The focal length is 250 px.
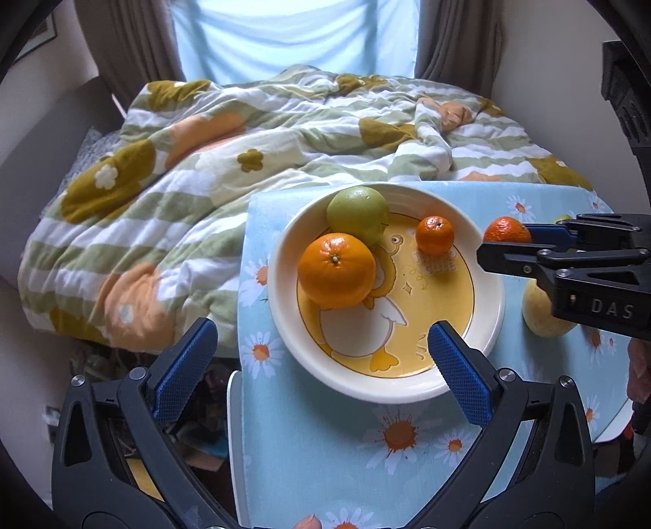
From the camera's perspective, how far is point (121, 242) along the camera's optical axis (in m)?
0.46

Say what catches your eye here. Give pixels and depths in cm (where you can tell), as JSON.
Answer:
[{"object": "pale blue daisy-print tablecloth", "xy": [325, 447], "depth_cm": 14.5}, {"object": "green apple", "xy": [358, 214], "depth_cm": 20.4}, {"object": "pale yellow fruit", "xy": [536, 313]}]

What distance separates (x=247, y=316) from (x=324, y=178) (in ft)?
1.33

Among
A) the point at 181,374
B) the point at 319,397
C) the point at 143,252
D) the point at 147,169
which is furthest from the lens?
the point at 147,169

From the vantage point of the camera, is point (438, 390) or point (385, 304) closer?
point (438, 390)

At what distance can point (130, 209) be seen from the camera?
1.601 feet

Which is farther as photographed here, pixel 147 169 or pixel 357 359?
pixel 147 169

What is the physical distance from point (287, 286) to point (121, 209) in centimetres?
61.7

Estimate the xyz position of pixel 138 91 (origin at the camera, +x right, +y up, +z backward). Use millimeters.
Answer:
(-962, 813, -831)

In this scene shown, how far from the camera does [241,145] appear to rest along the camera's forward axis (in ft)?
1.92

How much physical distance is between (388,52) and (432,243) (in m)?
1.44

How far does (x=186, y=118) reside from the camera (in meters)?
0.59

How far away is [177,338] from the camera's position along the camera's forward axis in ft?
1.38

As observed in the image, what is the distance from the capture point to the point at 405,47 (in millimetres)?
1041

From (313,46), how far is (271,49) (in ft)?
0.74

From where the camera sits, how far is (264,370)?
0.18 metres

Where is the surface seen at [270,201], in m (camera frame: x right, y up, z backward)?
(-0.062, 0.055, -0.286)

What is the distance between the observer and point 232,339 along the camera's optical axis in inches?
15.04
